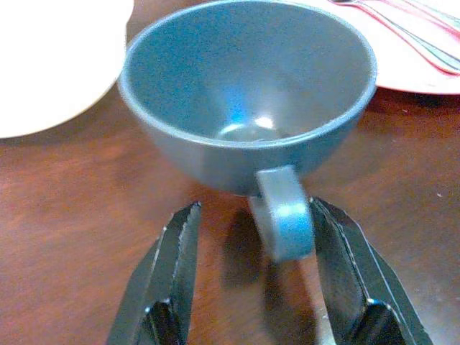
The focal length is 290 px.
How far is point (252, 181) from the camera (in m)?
0.104
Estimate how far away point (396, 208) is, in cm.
14.8
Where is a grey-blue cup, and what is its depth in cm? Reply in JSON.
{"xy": [249, 108], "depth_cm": 17.2}
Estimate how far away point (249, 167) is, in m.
0.096
